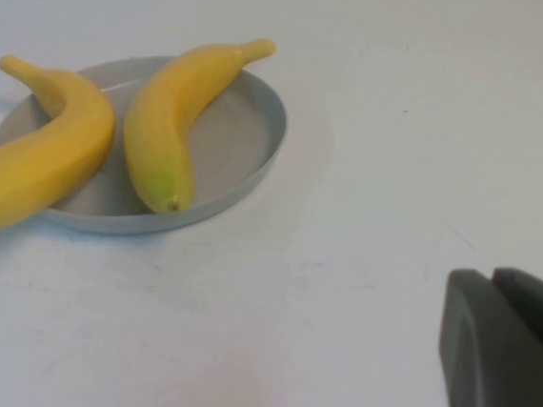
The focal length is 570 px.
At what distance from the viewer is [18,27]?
1.727ft

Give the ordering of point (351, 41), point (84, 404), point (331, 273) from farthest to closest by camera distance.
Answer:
point (351, 41) > point (331, 273) > point (84, 404)

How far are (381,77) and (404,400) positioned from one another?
293 millimetres

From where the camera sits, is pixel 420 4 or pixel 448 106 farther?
pixel 420 4

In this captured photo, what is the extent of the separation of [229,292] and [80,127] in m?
0.14

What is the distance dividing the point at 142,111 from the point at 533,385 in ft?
1.00

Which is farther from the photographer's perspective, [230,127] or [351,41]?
[351,41]

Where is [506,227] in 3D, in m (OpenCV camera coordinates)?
(0.141, 0.014, 0.350)

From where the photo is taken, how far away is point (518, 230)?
0.35 m

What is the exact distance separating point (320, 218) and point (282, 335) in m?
0.09

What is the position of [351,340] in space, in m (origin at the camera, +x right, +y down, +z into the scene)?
(0.039, 0.068, 0.286)

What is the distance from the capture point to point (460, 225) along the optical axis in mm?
349

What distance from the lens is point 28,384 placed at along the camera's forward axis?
0.859 ft

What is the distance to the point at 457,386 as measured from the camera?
11.0 cm

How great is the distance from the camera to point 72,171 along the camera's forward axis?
0.33m

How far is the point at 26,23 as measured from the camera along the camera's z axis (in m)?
0.53

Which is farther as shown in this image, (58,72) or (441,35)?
(441,35)

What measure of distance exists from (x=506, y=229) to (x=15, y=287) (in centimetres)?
28.0

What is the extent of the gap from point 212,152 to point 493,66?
0.27m

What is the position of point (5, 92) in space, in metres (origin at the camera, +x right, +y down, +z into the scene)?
(-0.206, -0.086, 0.444)

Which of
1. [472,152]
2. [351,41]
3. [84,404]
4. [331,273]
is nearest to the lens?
[84,404]

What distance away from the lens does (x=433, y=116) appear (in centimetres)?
43.8

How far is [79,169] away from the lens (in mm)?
332
